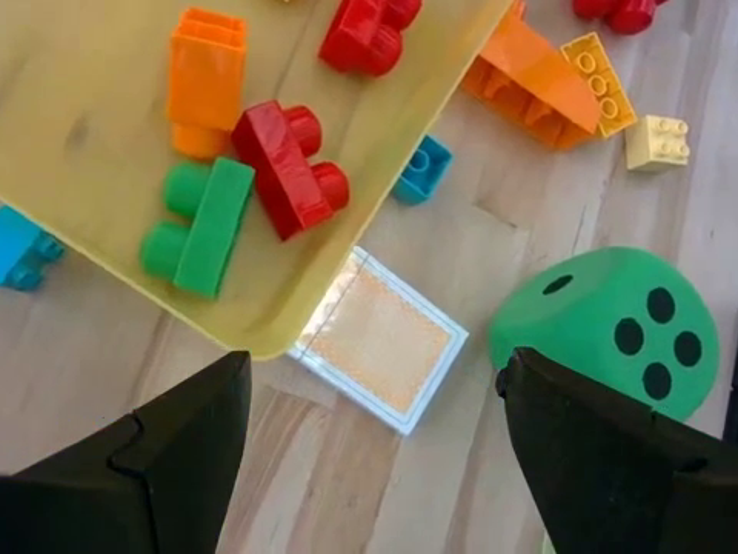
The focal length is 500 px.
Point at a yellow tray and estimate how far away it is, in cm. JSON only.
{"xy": [13, 83], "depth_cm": 24.0}
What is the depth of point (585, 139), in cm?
30.8
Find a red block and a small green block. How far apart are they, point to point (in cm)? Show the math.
Red block: at (275, 137), depth ≈ 23.9 cm
Small green block: at (188, 251), depth ≈ 22.5 cm
Offset across the image ≈ 6.7 cm
Depth offset = 23.9 - 22.5 = 1.4 cm
Distance = √(offset across the image² + depth offset²) = √(6.7² + 1.4²) = 6.8 cm
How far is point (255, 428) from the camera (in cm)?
25.5
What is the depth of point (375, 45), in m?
0.268
